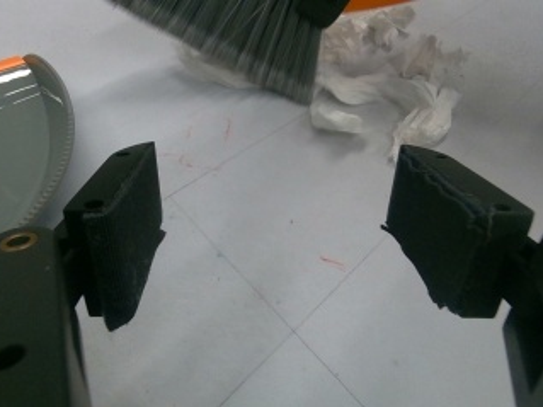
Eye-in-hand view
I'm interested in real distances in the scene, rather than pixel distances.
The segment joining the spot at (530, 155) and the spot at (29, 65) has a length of 33.8 cm.
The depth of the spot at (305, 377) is 15.8 cm.
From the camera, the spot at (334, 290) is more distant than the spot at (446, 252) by 9.5 cm.
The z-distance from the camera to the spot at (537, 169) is 26.2 cm.
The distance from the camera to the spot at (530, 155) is 26.9 cm.
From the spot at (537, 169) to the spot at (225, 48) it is 22.5 cm.
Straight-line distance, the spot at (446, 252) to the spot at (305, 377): 9.7 cm.
